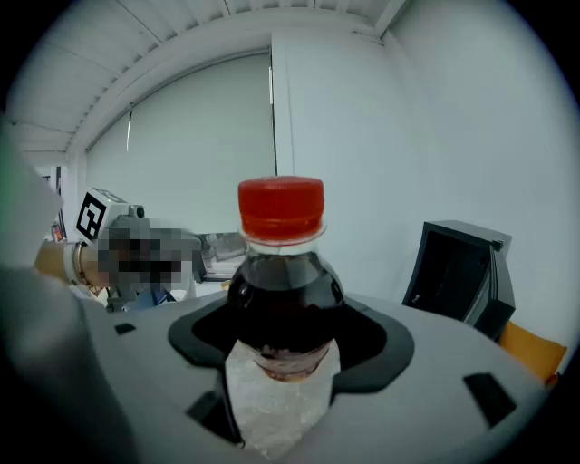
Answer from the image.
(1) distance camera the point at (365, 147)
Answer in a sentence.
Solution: In camera coordinates, the point at (365, 147) has a depth of 74.3 cm.
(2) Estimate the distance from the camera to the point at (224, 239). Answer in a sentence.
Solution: The estimated depth of the point at (224, 239) from the camera is 140.5 cm.
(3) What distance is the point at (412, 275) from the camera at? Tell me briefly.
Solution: The point at (412, 275) is at a depth of 58.7 cm.
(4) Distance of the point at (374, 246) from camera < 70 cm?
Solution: No
